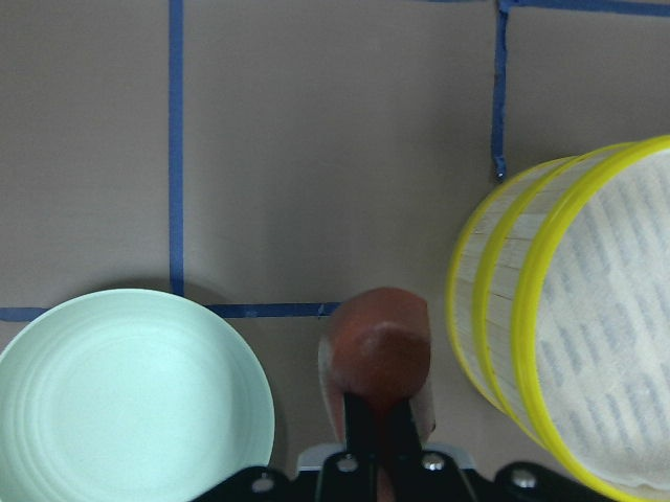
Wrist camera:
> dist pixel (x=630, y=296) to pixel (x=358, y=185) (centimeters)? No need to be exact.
My estimate is 20 cm.
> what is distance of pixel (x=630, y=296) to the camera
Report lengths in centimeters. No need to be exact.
Somewhere near 31 cm.
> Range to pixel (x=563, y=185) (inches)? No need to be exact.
Approximately 11 in.
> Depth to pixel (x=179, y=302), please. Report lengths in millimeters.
339 mm, roughly.
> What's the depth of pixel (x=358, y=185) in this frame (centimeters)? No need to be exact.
About 37 cm from the camera.
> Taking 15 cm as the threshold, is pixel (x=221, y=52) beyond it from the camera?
yes
